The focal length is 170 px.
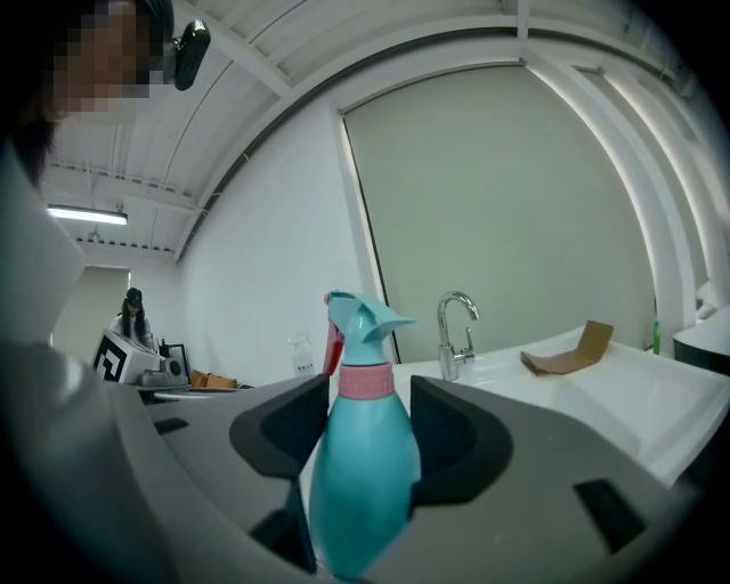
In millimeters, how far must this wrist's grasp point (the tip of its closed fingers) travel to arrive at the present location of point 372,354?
26

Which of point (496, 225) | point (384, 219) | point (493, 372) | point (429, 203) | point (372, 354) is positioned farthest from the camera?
point (384, 219)

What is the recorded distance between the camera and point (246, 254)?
1066 millimetres

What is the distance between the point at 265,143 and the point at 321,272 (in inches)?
59.93

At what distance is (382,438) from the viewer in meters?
0.074

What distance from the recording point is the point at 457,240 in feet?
2.283

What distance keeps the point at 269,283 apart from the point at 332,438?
39.98 inches

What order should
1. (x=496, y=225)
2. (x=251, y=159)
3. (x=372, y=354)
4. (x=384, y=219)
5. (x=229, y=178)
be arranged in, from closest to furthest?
(x=372, y=354)
(x=496, y=225)
(x=384, y=219)
(x=251, y=159)
(x=229, y=178)

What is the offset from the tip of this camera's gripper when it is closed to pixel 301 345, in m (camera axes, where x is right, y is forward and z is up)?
(-0.187, 0.377, -0.110)

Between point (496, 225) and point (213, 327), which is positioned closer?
point (496, 225)

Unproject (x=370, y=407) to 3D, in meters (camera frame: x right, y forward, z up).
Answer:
(0.002, 0.081, -0.062)

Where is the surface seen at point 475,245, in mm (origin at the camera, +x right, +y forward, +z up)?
(470, 665, 194)

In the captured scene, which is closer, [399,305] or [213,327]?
[399,305]

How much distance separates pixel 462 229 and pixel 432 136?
0.591 meters

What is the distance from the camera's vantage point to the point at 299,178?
0.876 m

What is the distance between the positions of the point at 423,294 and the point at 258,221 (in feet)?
3.785

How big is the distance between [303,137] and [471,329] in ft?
4.966

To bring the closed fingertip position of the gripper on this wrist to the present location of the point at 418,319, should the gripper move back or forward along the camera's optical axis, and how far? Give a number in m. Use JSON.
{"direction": "forward", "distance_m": 0.654}

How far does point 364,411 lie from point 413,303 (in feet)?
2.379

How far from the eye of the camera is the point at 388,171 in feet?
2.744

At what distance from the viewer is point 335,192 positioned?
75.0 centimetres

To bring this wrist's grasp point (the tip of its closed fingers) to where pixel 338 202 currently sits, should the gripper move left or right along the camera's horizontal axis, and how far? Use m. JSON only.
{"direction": "left", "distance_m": 0.125}

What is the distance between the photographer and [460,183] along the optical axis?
26.99 inches

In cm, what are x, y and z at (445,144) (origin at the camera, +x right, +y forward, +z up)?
(41.8, 70.5, 77.8)

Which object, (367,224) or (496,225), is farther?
(367,224)

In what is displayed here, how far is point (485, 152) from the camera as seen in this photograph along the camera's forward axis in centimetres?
62.3

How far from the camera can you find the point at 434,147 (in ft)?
2.400
